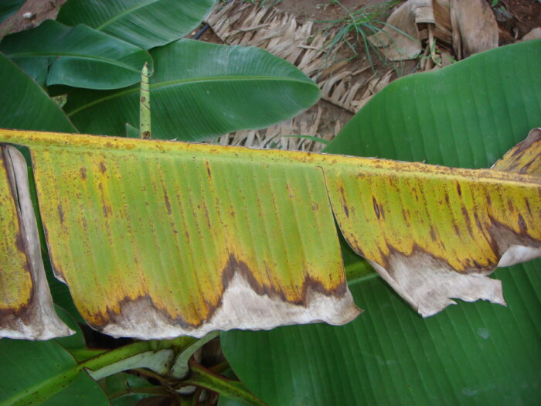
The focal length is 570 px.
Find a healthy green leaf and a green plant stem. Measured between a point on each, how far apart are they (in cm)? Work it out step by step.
Healthy green leaf: at (201, 93), depth ~ 110.7 cm
Green plant stem: at (220, 385), depth ~ 91.1 cm
Offset across the image ~ 51.1 cm
Depth offset = 110.7 - 91.1 = 19.6 cm
Distance = sqrt(offset across the image**2 + depth offset**2) = sqrt(51.1**2 + 19.6**2) = 54.7 cm
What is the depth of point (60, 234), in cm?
64.0
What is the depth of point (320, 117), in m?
1.453
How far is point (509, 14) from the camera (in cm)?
139.5
